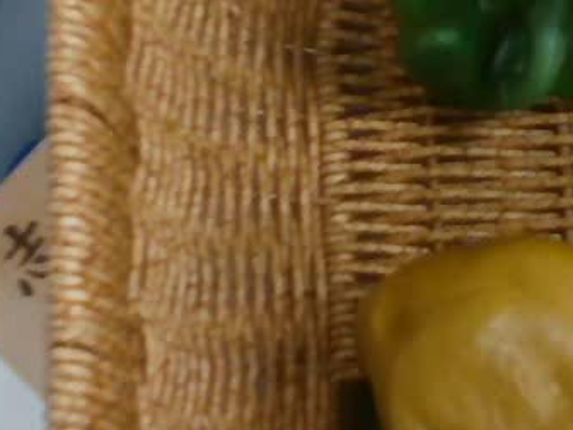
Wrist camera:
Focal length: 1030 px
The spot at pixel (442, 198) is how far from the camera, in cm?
around 22.1 cm
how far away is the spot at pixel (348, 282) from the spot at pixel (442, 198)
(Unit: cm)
around 2.7 cm
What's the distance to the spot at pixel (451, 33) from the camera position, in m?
around 0.201 m
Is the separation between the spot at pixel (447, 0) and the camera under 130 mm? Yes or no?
no
